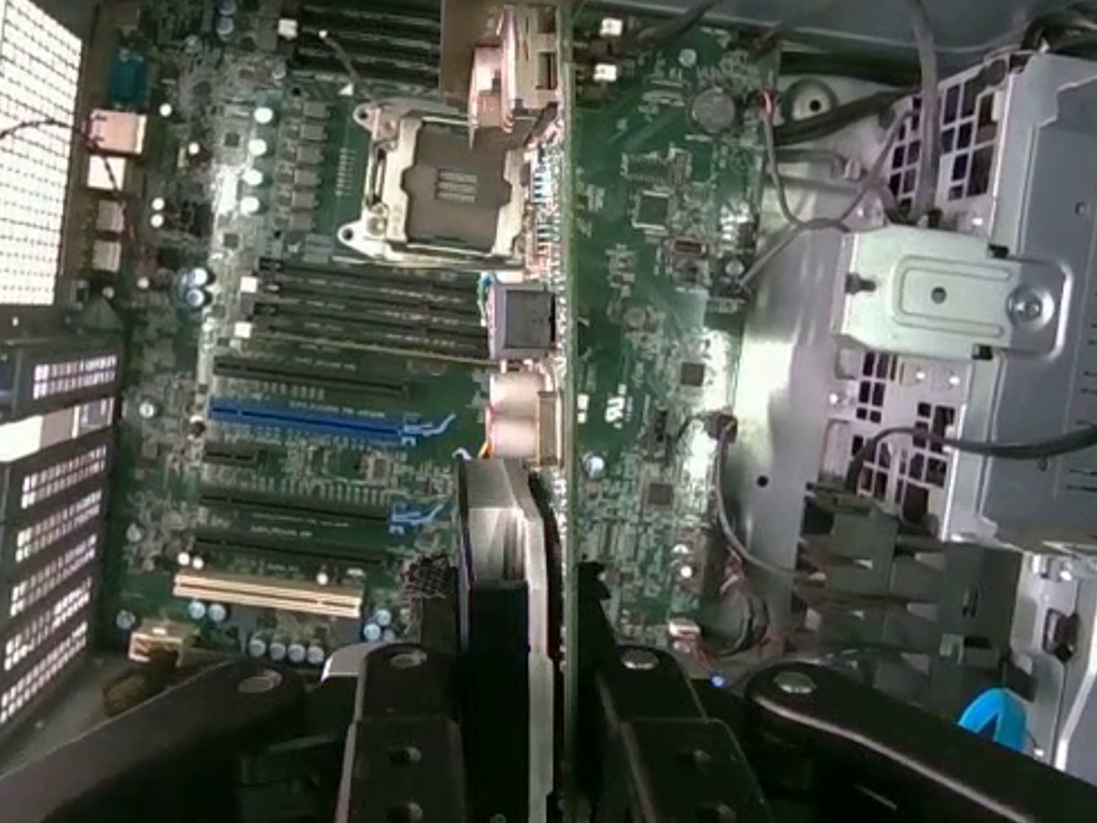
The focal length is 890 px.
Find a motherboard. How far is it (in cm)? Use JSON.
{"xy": [351, 293], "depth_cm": 41.0}
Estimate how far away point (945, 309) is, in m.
0.339
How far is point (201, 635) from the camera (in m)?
0.415
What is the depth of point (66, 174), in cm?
36.9
